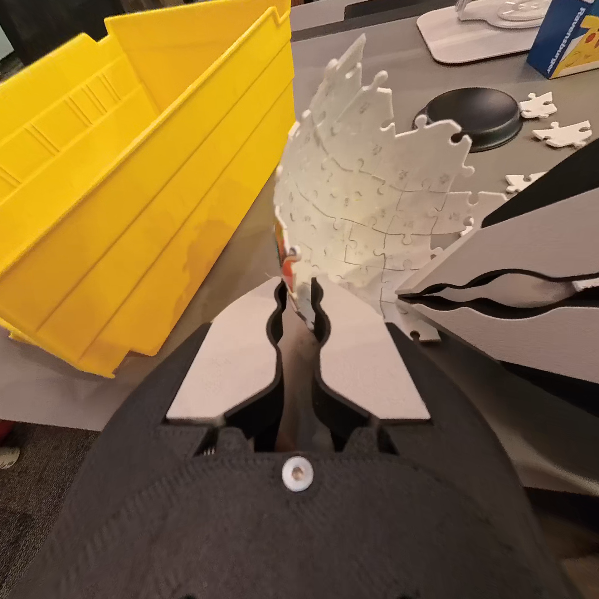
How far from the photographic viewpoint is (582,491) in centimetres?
10.6

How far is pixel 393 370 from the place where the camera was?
75 mm

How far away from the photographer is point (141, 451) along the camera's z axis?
56mm

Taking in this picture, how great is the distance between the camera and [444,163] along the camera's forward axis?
0.14m

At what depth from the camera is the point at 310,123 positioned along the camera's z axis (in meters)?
0.11

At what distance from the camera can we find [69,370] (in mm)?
183

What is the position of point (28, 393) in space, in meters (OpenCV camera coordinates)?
(-0.193, 0.067, 0.179)

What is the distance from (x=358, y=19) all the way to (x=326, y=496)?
2.004ft

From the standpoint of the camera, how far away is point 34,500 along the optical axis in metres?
0.79

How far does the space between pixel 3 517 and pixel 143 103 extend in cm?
127.5

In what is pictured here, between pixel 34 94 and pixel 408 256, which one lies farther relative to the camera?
pixel 34 94

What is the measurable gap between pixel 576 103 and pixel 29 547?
57.55 inches

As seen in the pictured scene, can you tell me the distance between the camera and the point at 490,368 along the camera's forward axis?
0.14m

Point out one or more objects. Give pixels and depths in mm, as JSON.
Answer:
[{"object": "partly built puzzle ball", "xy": [372, 201], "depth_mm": 151}, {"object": "black round stand", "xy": [470, 119], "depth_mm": 217}, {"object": "white board", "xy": [470, 35], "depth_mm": 305}, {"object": "grey table", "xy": [340, 42], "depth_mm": 373}, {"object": "blue box", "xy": [564, 42], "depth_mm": 225}]

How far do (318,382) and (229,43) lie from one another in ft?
1.01

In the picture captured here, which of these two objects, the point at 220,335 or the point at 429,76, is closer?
the point at 220,335

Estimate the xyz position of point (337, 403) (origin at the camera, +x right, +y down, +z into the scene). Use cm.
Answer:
(1.0, 2.8, 6.7)

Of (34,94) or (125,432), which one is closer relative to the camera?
(125,432)
